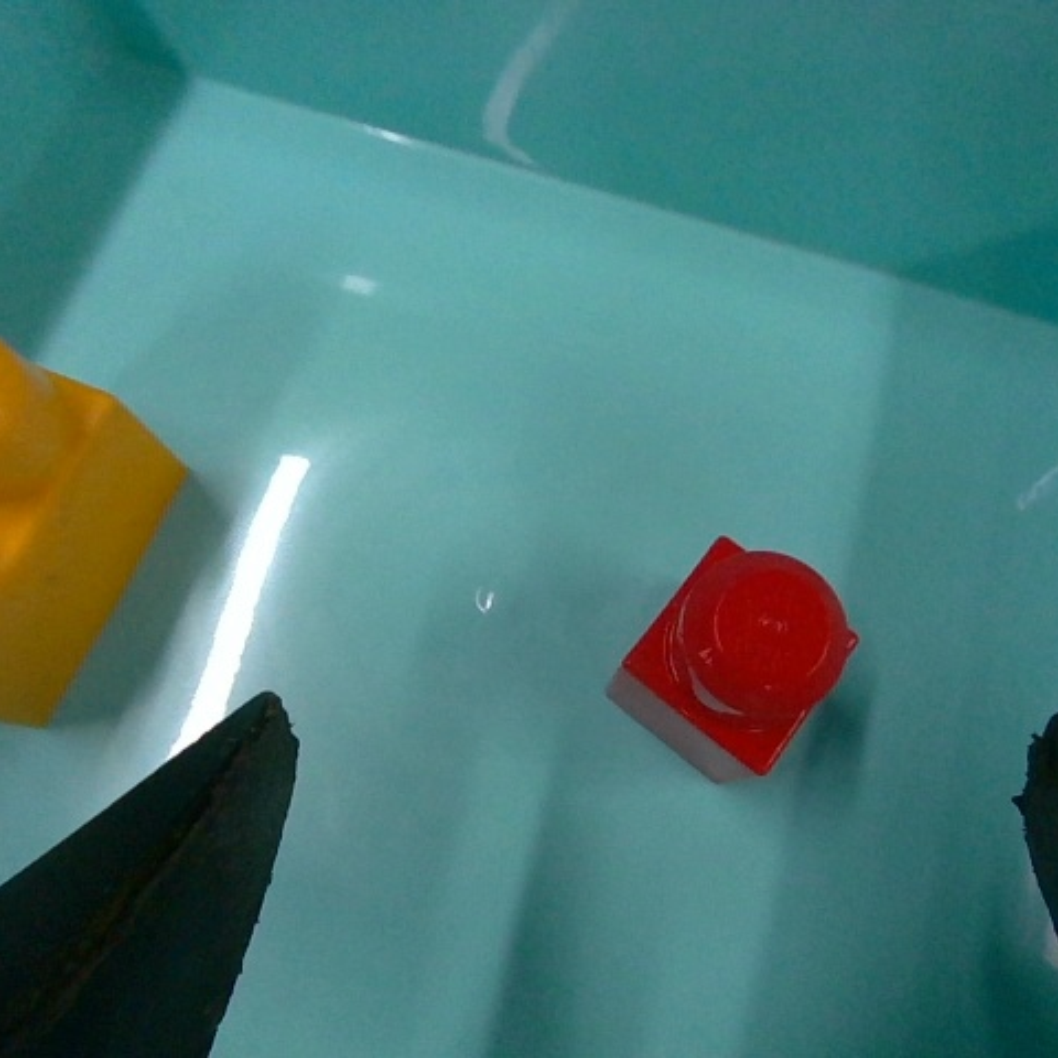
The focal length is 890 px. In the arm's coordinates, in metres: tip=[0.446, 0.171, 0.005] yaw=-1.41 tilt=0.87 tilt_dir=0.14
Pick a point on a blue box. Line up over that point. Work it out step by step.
Blue box: pixel (627, 133)
Spot straight below the gripper: (610, 799)
Error right in the picture ≈ 0.001 m
Error up in the picture ≈ 0.139 m
Picture right, in the arm's axes = (cos(yaw), sin(yaw)) = (cos(-1.41), sin(-1.41)) = (0.160, -0.987)
Picture up, in the arm's axes = (-sin(yaw), cos(yaw)) = (0.987, 0.160)
Move = error right × picture right + error up × picture up = 0.001 × (0.160, -0.987) + 0.139 × (0.987, 0.160) = (0.137, 0.021) m
New position = tip + move = (0.446, 0.171) + (0.137, 0.021) = (0.583, 0.192) m
Distance to move = √(0.137² + 0.021²) = 0.139 m
Lined up before moving (within 0.02 m)? 0.139 ≥ 0.02, so no
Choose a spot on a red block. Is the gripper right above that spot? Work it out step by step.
Red block: pixel (737, 653)
Spot straight below the gripper: (610, 799)
Error right in the picture ≈ 0.015 m
Error up in the picture ≈ 0.017 m
Picture right, in the arm's axes = (cos(yaw), sin(yaw)) = (cos(-1.41), sin(-1.41)) = (0.160, -0.987)
Picture up, in the arm's axes = (-sin(yaw), cos(yaw)) = (0.987, 0.160)
Move = error right × picture right + error up × picture up = 0.015 × (0.160, -0.987) + 0.017 × (0.987, 0.160) = (0.019, -0.012) m
New position = tip + move = (0.446, 0.171) + (0.019, -0.012) = (0.465, 0.159) m
Distance to move = √(0.019² + (-0.012)²) = 0.022 m
Lined up (within 0.02 m)? 0.022 ≥ 0.02, so no
